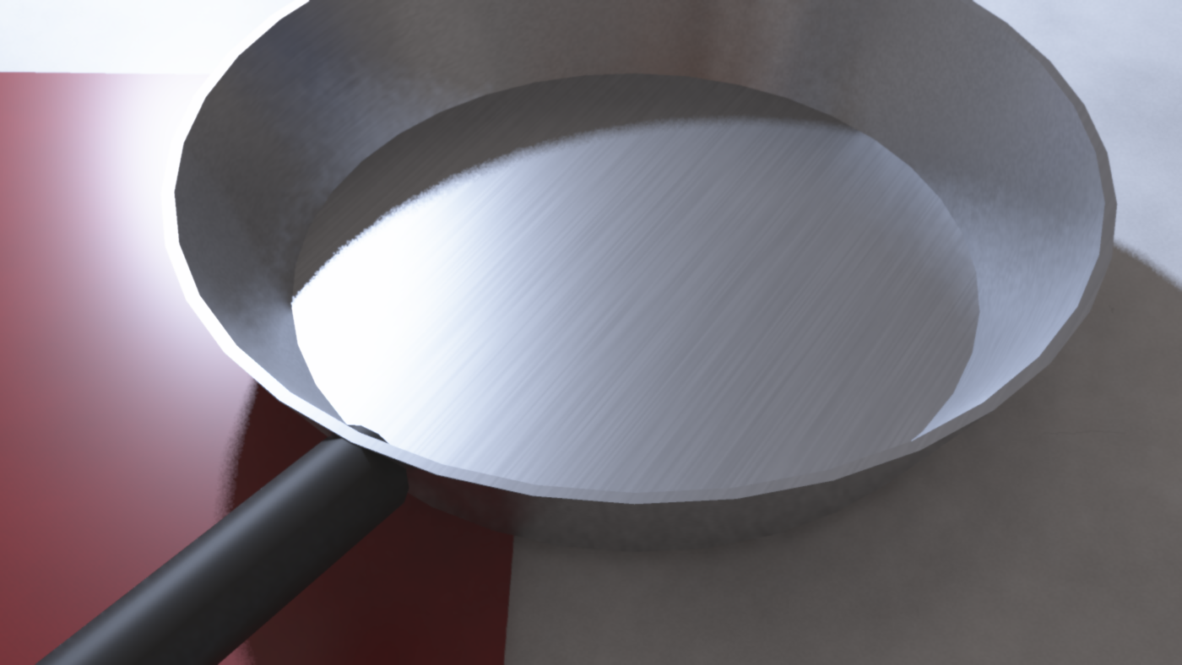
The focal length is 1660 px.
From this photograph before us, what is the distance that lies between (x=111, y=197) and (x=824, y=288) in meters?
0.208

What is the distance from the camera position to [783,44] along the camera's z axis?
0.509 m

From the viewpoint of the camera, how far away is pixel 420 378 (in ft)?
1.387

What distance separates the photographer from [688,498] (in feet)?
1.113

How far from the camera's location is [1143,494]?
15.83 inches

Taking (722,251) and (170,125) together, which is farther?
(170,125)

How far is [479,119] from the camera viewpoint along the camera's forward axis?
504mm

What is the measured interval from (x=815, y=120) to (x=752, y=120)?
0.062 ft

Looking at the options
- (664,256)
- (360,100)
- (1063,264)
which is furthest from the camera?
(360,100)

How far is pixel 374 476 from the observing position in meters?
0.348

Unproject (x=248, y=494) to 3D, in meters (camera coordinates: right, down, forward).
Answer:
(-0.083, 0.039, 0.400)

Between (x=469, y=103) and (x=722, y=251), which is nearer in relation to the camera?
(x=722, y=251)

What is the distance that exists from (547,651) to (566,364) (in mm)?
84

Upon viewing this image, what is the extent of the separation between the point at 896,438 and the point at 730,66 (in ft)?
0.515

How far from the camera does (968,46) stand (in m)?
0.473

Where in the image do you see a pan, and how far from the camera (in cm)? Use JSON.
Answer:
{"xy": [609, 270], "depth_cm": 45.3}

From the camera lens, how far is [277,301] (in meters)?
0.435

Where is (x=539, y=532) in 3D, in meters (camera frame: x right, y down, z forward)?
(-0.012, 0.046, 0.379)
